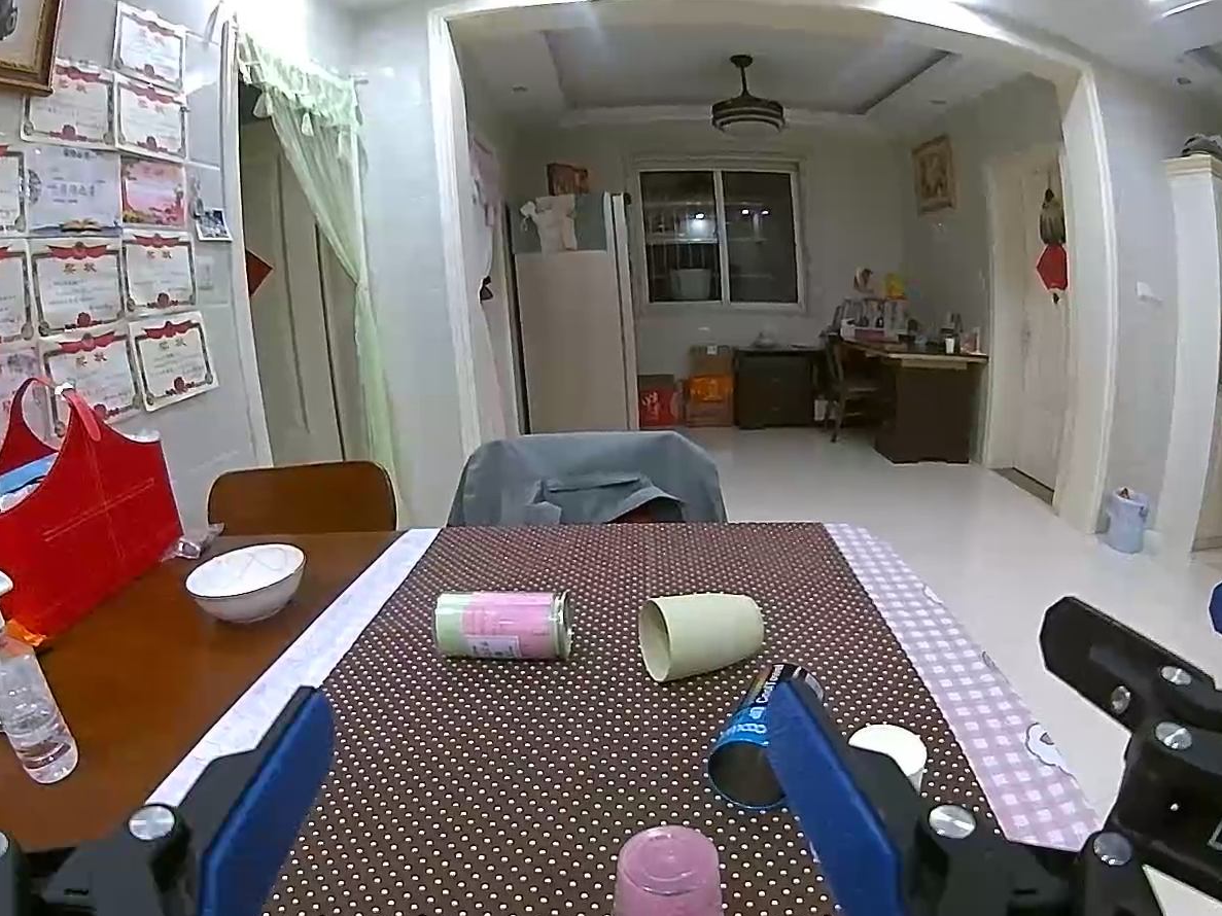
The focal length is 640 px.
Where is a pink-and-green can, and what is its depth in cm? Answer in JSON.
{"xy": [503, 625], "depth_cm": 60.9}
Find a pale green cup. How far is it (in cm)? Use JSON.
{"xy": [699, 635], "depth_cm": 55.0}
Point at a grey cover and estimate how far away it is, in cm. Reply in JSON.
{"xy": [589, 479], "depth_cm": 120.1}
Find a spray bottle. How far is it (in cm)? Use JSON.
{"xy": [18, 690], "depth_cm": 41.4}
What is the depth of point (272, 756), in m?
0.096
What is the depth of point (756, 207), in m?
4.503
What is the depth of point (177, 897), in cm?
6.6
